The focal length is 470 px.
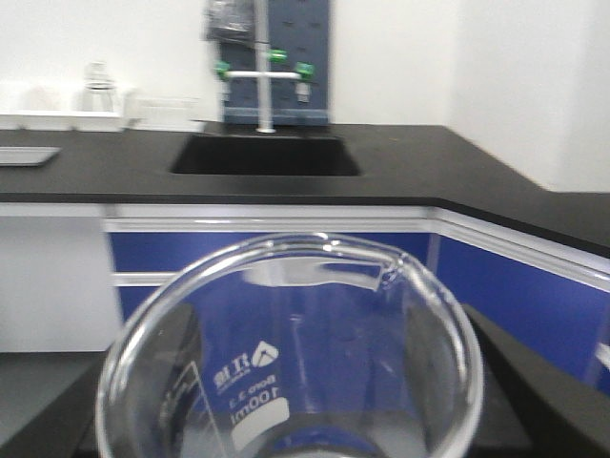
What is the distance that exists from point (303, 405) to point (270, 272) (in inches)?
1.33

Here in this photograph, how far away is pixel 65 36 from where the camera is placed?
5.255ft

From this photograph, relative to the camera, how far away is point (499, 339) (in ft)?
0.317

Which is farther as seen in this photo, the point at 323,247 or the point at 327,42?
the point at 327,42

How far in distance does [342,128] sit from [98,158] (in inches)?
33.27

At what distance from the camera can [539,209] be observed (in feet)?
3.385

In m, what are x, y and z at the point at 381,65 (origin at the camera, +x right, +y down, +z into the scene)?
(0.278, -0.546, 1.721)

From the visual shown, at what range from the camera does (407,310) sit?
4.30 inches

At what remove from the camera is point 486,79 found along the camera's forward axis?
1451 mm

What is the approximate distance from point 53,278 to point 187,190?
711 millimetres

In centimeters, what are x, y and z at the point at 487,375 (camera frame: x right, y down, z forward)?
(3.6, 3.2, 9.3)

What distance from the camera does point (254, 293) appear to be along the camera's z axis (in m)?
0.114

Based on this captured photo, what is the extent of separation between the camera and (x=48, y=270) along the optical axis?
1484mm

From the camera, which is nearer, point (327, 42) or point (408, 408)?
point (408, 408)

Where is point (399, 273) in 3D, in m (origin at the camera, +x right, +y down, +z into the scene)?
(0.022, 0.014, 0.111)

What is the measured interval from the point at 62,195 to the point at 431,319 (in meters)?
1.105

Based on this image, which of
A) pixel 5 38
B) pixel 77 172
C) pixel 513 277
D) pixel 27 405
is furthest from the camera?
pixel 5 38

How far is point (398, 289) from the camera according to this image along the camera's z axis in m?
0.111

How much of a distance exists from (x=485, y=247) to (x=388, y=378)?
101.8 cm

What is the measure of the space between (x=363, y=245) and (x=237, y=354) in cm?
4.0

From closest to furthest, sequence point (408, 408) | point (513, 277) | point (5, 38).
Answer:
point (408, 408) < point (513, 277) < point (5, 38)

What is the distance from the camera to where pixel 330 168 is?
161.4 centimetres

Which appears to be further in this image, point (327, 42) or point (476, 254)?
point (327, 42)
